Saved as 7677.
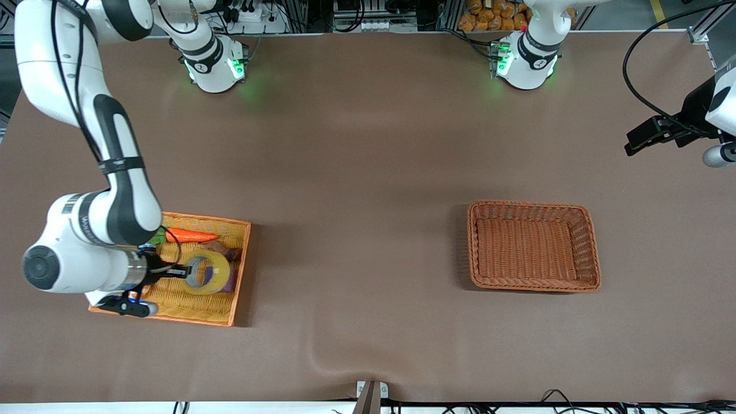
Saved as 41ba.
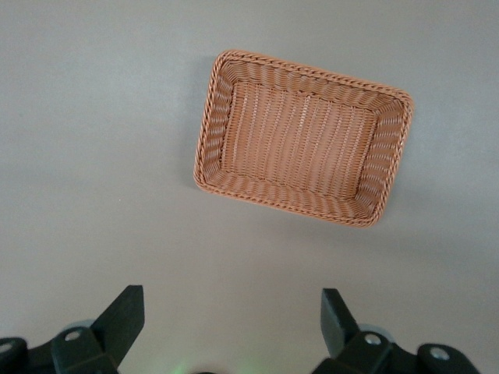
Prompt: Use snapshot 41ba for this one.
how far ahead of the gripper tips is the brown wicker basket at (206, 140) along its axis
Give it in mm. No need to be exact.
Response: 373 millimetres

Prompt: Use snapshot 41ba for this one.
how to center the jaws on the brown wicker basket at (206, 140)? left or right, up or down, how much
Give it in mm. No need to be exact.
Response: Left: 70 millimetres; up: 117 millimetres

